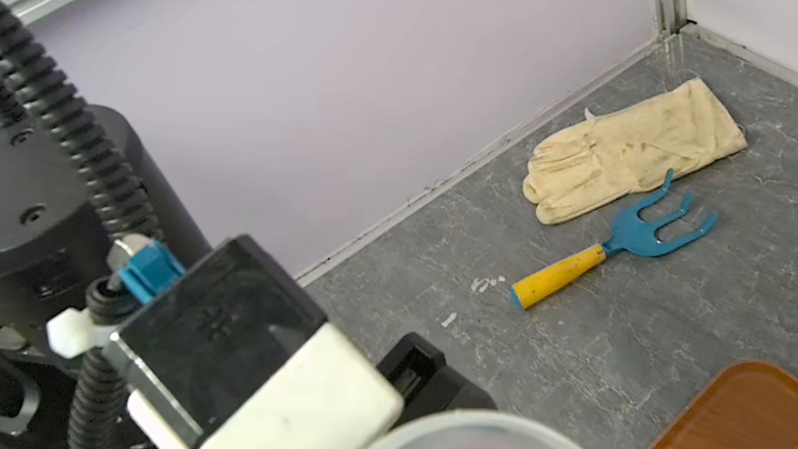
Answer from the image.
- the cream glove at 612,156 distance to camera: 72 centimeters
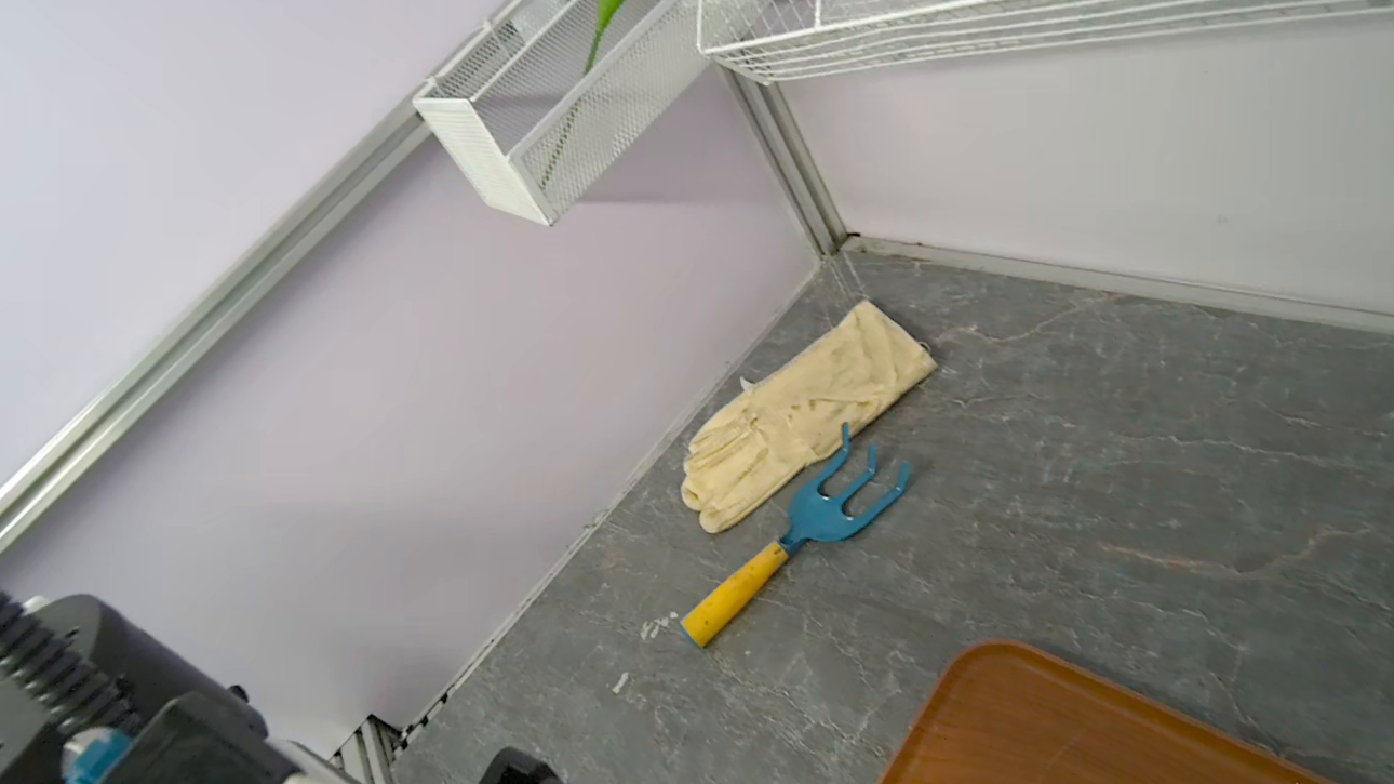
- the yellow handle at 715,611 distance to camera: 58 centimeters
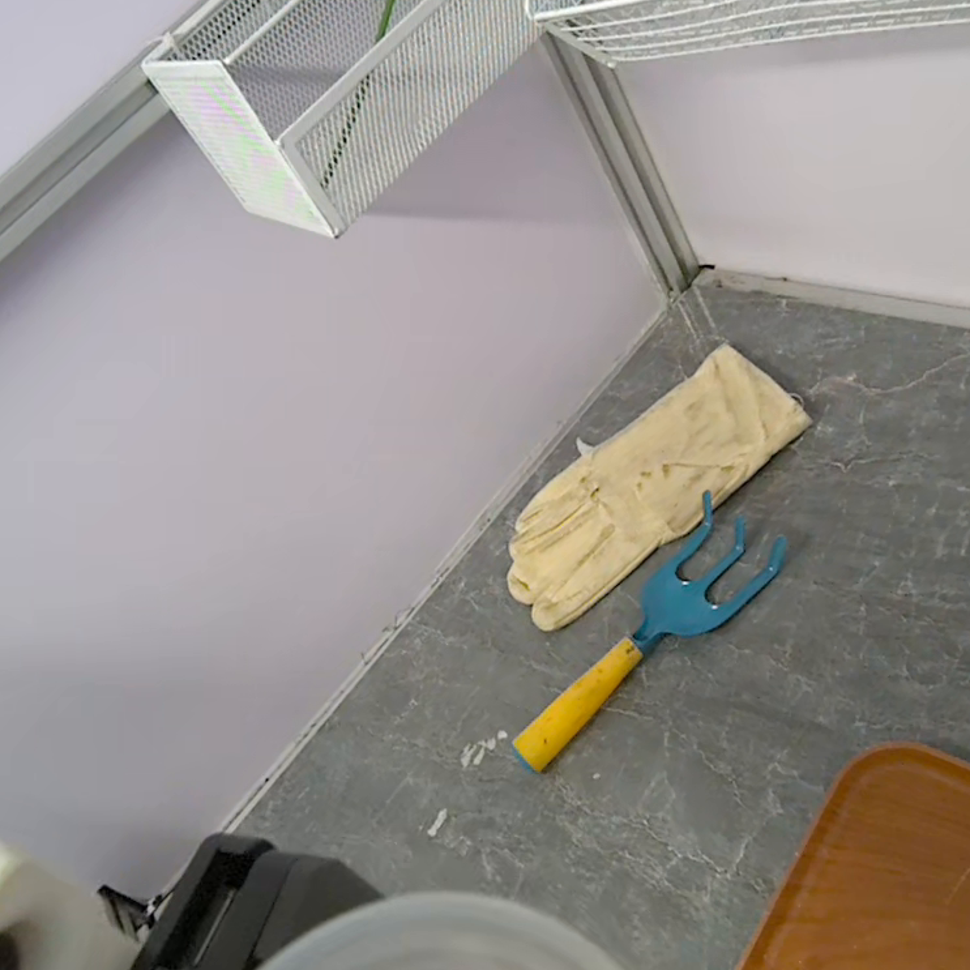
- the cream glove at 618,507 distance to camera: 66 centimeters
